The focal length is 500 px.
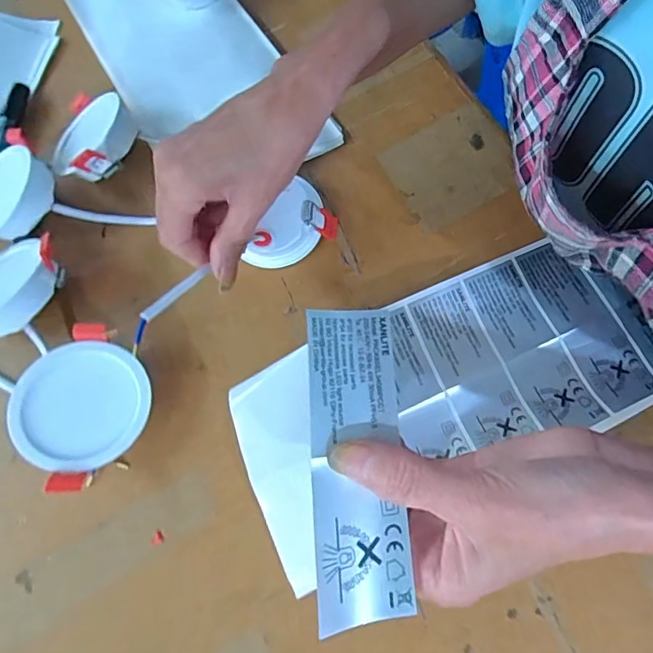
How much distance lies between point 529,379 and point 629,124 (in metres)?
0.173

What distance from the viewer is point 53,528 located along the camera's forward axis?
1.124 feet

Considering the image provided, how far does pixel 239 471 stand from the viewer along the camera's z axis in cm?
33.9

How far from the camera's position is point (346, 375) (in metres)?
0.222

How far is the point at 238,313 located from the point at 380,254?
4.30 inches

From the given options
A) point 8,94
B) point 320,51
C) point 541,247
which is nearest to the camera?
point 320,51

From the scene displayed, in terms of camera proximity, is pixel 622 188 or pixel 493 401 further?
pixel 493 401

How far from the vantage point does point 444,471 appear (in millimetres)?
199

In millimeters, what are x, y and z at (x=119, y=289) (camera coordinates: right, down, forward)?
(-146, -30, 382)

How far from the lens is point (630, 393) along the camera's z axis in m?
0.302

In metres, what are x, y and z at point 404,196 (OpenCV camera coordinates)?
(0.061, -0.102, 0.370)

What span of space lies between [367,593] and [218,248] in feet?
0.618

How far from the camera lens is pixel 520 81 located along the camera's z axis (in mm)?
232

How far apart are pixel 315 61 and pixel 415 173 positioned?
5.36 inches

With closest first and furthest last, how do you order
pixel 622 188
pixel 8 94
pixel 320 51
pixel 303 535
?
pixel 622 188 < pixel 320 51 < pixel 303 535 < pixel 8 94

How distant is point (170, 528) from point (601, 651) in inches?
9.86

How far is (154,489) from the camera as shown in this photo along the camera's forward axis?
13.45 inches

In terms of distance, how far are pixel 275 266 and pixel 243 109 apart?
12.6 centimetres

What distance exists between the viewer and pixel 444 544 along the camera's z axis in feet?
0.686

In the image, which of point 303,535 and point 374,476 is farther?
point 303,535

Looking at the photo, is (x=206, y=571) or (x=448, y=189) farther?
(x=448, y=189)

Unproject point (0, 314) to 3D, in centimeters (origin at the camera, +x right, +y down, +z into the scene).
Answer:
(-20.1, -1.1, 34.4)

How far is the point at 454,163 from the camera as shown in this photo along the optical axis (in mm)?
369
